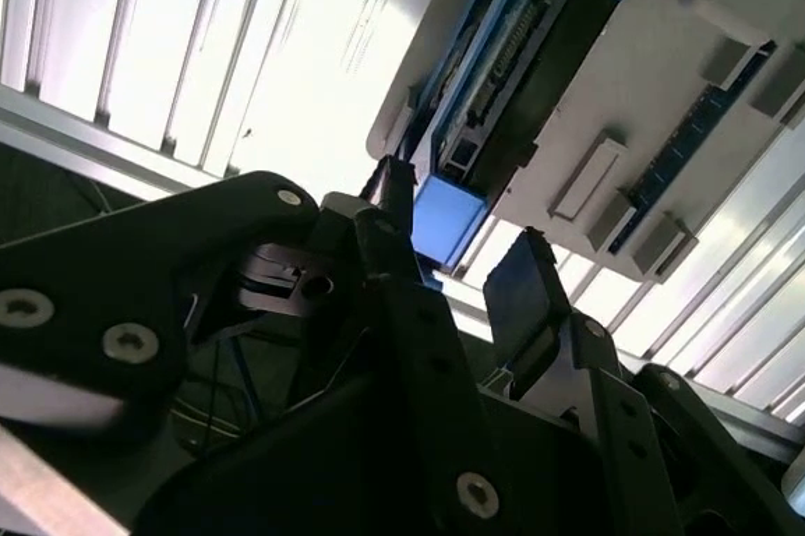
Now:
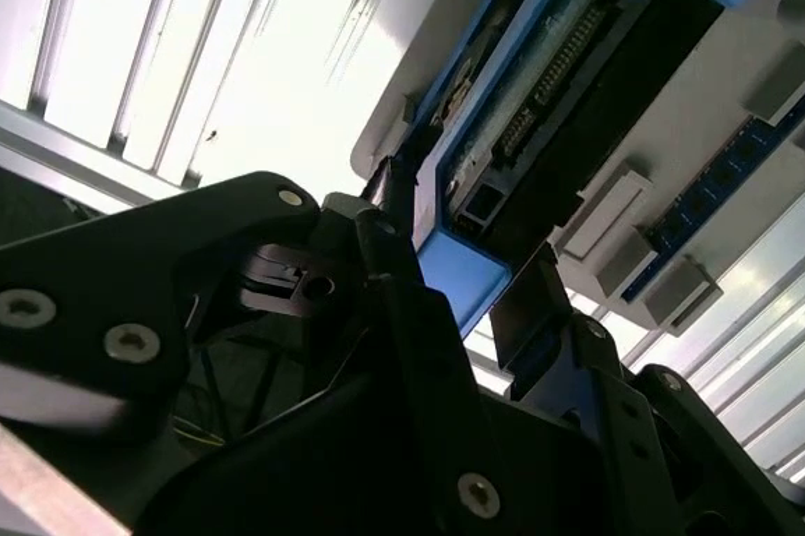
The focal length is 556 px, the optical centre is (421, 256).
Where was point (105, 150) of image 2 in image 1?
[159, 151]
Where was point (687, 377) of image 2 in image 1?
[679, 325]
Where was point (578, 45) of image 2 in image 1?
[521, 33]
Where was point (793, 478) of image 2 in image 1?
[787, 417]
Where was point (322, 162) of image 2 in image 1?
[342, 150]
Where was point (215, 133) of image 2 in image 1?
[250, 131]
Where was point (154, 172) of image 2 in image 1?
[200, 167]
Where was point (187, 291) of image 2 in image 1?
on the gripper
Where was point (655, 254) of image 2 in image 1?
[634, 210]
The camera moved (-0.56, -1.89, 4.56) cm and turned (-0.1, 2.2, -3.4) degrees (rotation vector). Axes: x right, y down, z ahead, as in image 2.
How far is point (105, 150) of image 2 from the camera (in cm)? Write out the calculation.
Same point in image 1: (159, 151)
Lens distortion: small
Without the rotation = (159, 151) rotated by (0.1, -2.2, 3.4) degrees = (139, 132)
Parallax in x = 139 - 105 = 34 px
Pixels from centre = 139 - 421 = -282 px
Depth = (focal length * move right - pixels from centre * move ahead) / parallax = (556 * (-0.56) - (-282) * 4.56) / 34 = (-311.36 - (-1285.92)) / 34 = 974.56 / 34 = 28.7 cm
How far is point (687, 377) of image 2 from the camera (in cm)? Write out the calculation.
Same point in image 1: (679, 325)
Lens distortion: small
Without the rotation = (679, 325) rotated by (0.1, -2.2, 3.4) degrees = (649, 337)
Parallax in y = 337 - 377 = -40 px
Pixels from centre = 337 - 256 = 81 px
Depth = (focal length * move down - pixels from centre * move ahead) / parallax = (556 * (-1.89) - 81 * 4.56) / (-40) = (-1050.84 - 369.36) / (-40) = -1420.2 / (-40) = 35.5 cm
